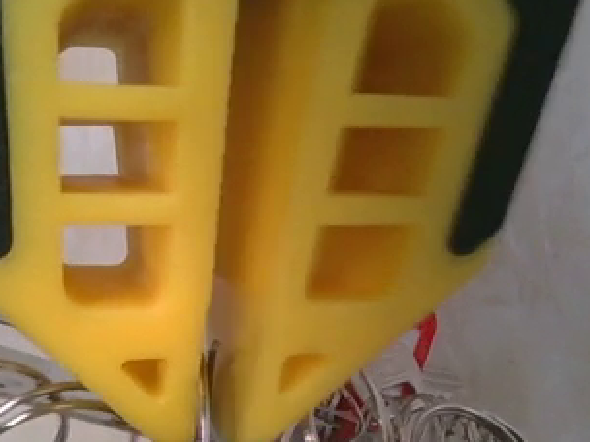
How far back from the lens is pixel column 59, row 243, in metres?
About 0.07 metres
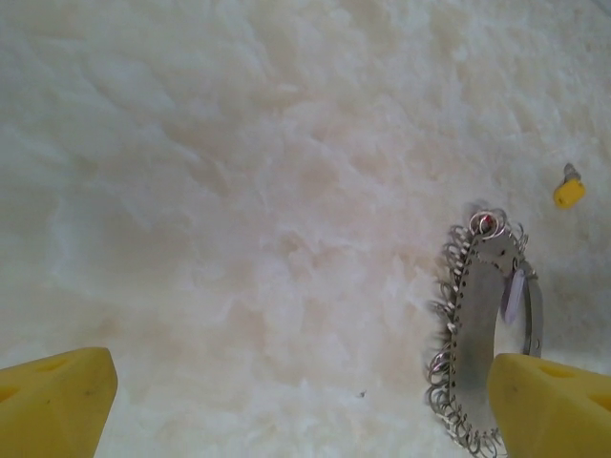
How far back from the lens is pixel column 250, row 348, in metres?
About 0.22 metres
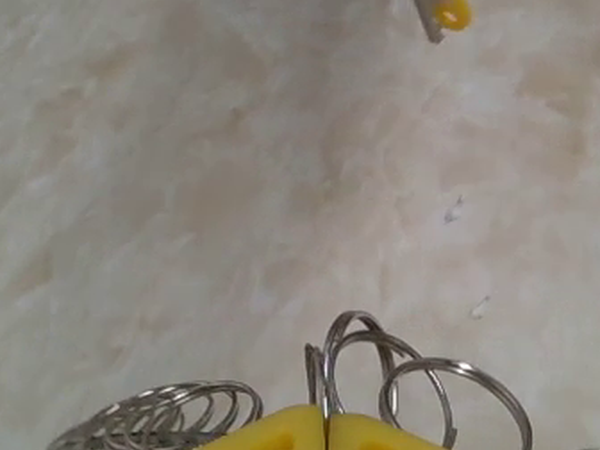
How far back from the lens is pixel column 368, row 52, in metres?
About 0.41 metres
